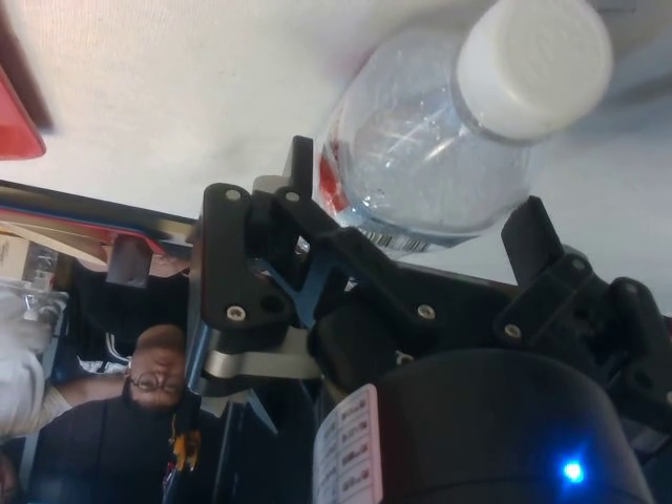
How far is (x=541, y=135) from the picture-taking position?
16.5 centimetres

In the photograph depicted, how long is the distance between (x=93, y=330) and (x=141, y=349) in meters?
0.32

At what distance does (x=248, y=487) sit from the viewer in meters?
4.03

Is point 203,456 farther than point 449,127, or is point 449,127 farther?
point 203,456

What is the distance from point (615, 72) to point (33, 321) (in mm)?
2088

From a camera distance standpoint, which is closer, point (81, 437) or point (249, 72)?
point (249, 72)

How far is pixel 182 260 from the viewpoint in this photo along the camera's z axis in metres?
1.64

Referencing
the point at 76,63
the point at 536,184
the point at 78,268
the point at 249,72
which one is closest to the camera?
the point at 249,72

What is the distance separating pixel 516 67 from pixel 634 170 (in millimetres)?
201

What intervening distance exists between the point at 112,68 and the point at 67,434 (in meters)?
3.89

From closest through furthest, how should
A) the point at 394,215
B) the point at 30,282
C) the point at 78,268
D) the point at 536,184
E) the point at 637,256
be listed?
1. the point at 394,215
2. the point at 536,184
3. the point at 637,256
4. the point at 30,282
5. the point at 78,268

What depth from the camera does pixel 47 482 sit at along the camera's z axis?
12.011 feet

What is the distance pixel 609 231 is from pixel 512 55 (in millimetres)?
338

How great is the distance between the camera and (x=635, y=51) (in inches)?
8.09

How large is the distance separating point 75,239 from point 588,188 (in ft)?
3.57

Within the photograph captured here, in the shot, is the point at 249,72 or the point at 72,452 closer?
the point at 249,72

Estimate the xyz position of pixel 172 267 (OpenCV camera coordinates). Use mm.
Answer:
(-425, 8, 1644)

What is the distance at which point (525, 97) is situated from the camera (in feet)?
0.48

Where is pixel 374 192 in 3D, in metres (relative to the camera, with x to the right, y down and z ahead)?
(0.012, -0.024, 0.217)

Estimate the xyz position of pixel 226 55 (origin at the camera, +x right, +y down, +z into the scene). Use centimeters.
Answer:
(-4.5, -8.4, 25.7)

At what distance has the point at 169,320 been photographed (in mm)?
2020

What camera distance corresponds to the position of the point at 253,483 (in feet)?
13.05

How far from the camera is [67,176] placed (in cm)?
55.1
